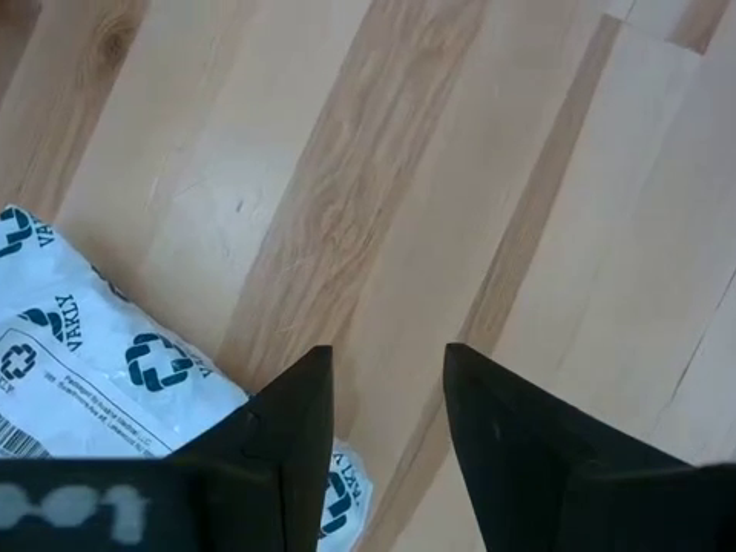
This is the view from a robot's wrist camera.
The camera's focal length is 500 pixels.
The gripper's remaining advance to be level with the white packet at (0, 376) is 5.0 cm.
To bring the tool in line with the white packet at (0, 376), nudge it left.
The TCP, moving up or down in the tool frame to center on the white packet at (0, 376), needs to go 3.3 cm down.
